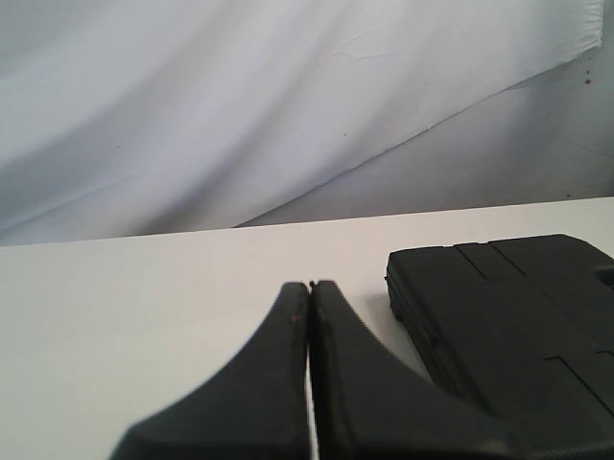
the surface at (x=458, y=228) camera distance: 680 millimetres
the case located at (x=508, y=326) distance from viewpoint: 370 millimetres
direct distance the surface at (x=458, y=228)–the surface at (x=190, y=22): 590 millimetres
